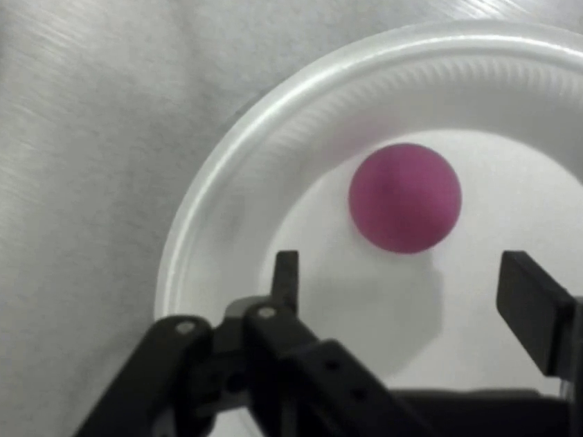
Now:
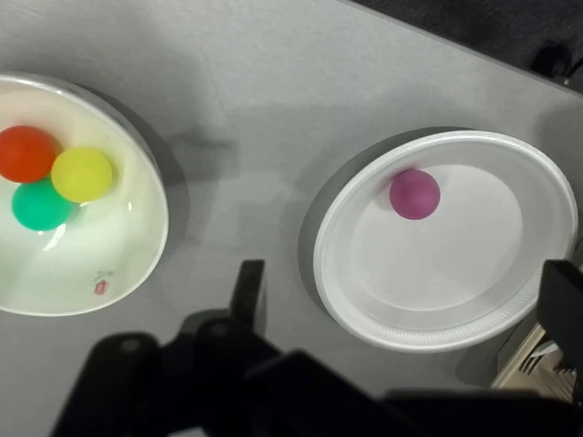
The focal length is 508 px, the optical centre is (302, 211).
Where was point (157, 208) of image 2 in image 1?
out of view
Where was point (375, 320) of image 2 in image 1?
out of view
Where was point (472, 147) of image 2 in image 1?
[533, 76]
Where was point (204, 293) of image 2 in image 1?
out of view
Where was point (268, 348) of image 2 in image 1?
on the gripper
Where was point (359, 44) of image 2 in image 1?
out of view
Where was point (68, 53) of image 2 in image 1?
out of view
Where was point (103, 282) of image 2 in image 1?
out of view
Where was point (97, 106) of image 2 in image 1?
out of view
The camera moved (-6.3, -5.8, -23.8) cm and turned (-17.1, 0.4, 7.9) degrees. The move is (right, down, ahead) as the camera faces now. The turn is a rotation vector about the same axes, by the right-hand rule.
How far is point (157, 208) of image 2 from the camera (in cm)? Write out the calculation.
Match in image 1: out of view, so can't triangulate
Depth by eye ≈ 35.5 cm
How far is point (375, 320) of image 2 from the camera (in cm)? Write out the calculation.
Match in image 1: out of view, so can't triangulate
Depth by eye ≈ 48.4 cm
